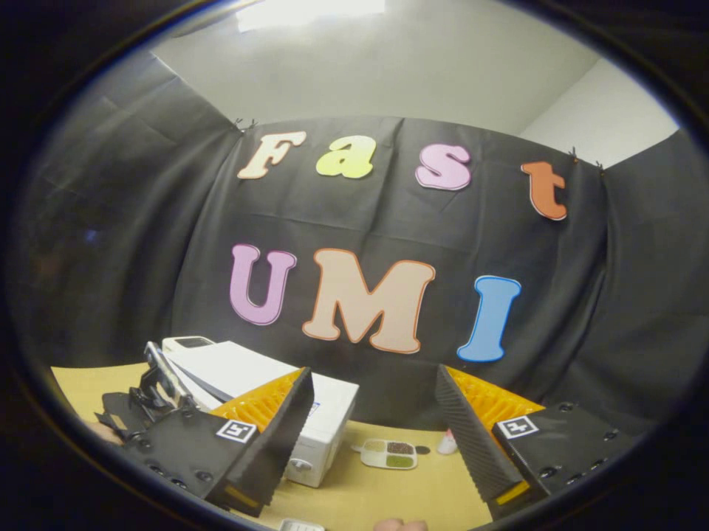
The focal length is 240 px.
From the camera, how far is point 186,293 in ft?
2.73

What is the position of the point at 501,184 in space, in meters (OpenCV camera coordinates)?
(0.465, -0.301, 0.612)

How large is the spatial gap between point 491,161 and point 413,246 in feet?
1.47

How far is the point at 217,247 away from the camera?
32.76 inches

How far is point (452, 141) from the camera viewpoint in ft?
2.27

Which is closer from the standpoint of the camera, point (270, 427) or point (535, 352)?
point (270, 427)

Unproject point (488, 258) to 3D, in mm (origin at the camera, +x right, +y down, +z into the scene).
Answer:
(386, -25, 604)

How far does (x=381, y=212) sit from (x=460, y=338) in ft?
1.62

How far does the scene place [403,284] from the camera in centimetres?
65.7

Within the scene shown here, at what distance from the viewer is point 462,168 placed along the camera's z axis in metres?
0.66

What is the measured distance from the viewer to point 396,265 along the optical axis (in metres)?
0.67

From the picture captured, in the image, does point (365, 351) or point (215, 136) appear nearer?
point (365, 351)

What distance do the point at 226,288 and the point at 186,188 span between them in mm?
566

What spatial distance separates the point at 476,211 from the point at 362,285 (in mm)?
430

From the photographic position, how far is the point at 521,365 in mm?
536

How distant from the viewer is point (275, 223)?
793mm

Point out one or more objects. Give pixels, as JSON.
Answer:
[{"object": "plain pale room wall", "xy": [379, 74]}, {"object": "small divided tray", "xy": [387, 454]}]

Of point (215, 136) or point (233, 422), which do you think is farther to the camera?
point (215, 136)
